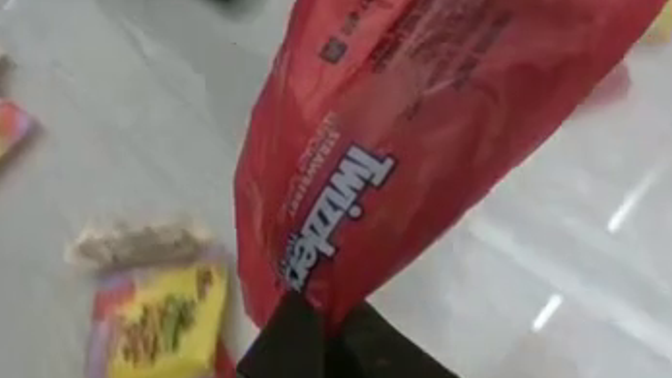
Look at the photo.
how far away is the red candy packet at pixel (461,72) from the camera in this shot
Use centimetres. 9.3 centimetres from the camera.
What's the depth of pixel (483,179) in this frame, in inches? Somewhere near 3.8 inches.
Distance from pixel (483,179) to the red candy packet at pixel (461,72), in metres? Looks like 0.016 metres.
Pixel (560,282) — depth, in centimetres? The camera is 25.9 centimetres from pixel (560,282).
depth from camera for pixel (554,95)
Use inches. It's roughly 3.7 inches from the lens.
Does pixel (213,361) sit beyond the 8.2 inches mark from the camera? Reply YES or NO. YES.
